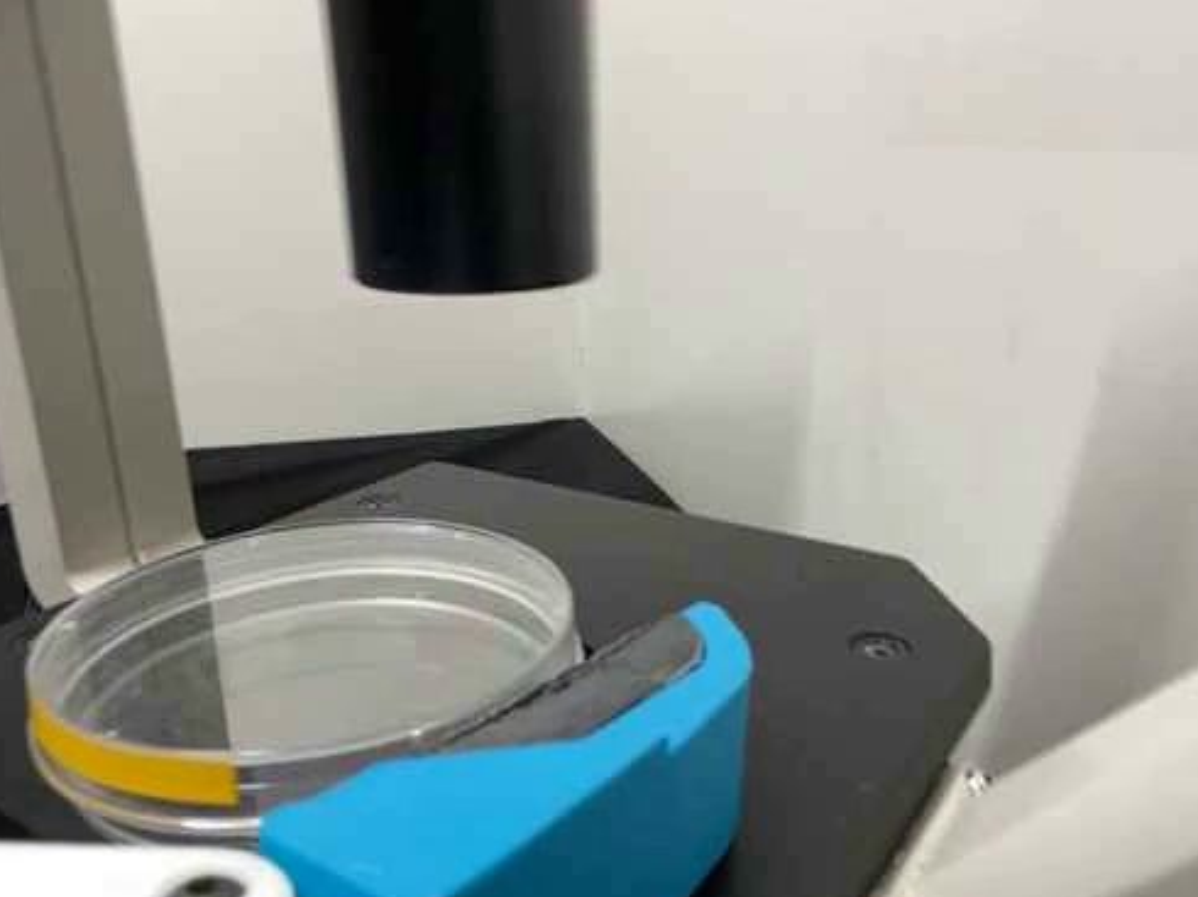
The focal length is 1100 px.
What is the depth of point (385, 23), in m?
0.180
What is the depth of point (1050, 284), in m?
0.418
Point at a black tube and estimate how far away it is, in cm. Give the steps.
Location: (468, 116)
Endpoints: (338, 108), (590, 101)
Apparent size = sqrt((590 - 338)^2 + (108 - 101)^2) = 252 px
True size ≈ 4.4 cm
Depth = focal length * true size / apparent size = 1100 * 4.4 / 252 = 19.2 cm
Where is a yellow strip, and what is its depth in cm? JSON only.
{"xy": [135, 763], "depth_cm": 16.3}
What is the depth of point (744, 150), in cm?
69.5
